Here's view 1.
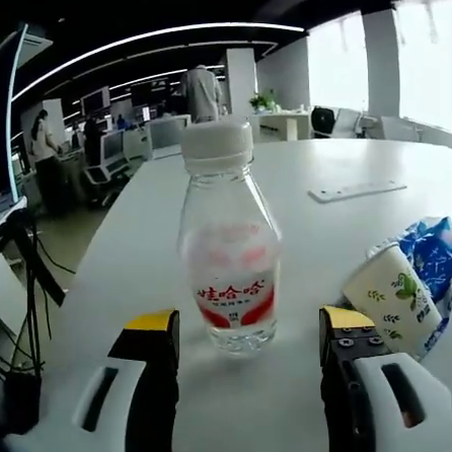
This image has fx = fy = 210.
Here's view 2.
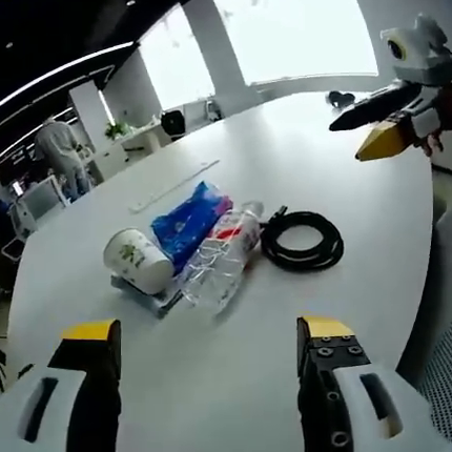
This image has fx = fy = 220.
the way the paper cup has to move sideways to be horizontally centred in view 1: left.
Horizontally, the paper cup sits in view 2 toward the left.
